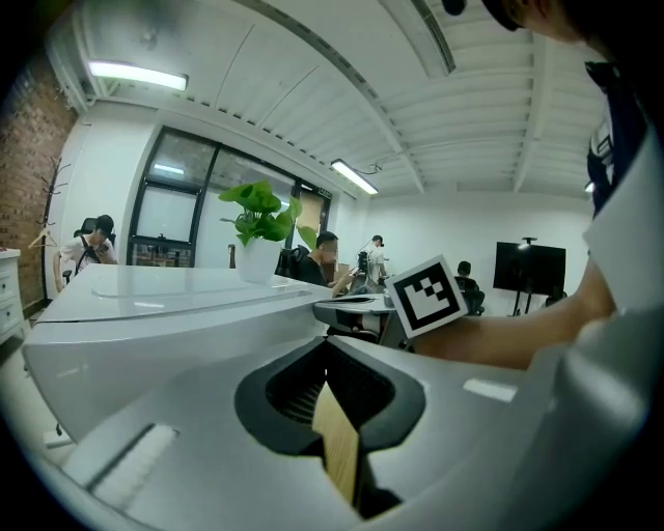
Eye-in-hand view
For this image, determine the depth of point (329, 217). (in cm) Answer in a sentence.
Point (329, 217) is at a depth of 357.8 centimetres.

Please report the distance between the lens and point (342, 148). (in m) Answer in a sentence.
The camera is separated from point (342, 148) by 2.256 metres.

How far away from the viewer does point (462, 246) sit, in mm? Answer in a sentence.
The distance between the lens and point (462, 246) is 2281 millimetres.

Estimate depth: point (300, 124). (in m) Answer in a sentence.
The distance between the lens and point (300, 124) is 1.802 metres.

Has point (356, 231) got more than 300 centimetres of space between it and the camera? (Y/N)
Y

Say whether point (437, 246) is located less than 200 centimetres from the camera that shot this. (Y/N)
N

